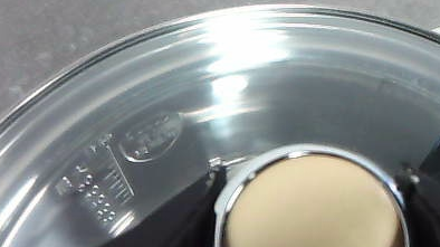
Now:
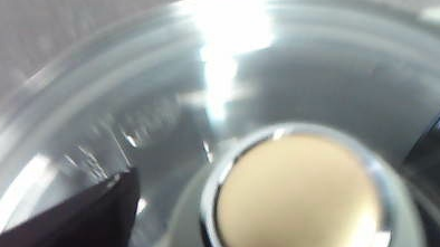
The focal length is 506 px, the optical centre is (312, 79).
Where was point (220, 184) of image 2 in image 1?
[228, 208]
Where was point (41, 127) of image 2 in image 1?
[37, 145]
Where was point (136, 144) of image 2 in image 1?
[136, 163]
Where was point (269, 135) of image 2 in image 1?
[281, 154]
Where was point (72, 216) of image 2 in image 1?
on the gripper
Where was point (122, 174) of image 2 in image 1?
on the gripper
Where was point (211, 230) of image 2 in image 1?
out of view
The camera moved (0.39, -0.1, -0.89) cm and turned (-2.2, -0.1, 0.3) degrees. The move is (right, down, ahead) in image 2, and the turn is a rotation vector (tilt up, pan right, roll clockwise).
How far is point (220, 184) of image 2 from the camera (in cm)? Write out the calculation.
Match in image 1: (228, 208)
Lens distortion: small
Corrected for the turn = (228, 208) rotated by (2.2, 0.1, -0.3) degrees = (230, 188)
Shift in x = 230 − 220 = 10 px
Pixels from centre = 230 − 312 = -82 px
Depth = (focal length × move right − pixels from centre × move ahead) / shift = (506 × 0.39 − (-82) × (-0.89)) / 10 = (197.34 − 72.98) / 10 = 124.36 / 10 = 12.4 cm
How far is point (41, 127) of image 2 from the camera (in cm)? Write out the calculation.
Match in image 1: (37, 145)
Lens distortion: small
Corrected for the turn = (37, 145) rotated by (2.2, 0.1, -0.3) degrees = (40, 127)
Shift in x = 40 − 41 = -1 px, too small to triangulate
Estimated depth ≈ 19.3 cm
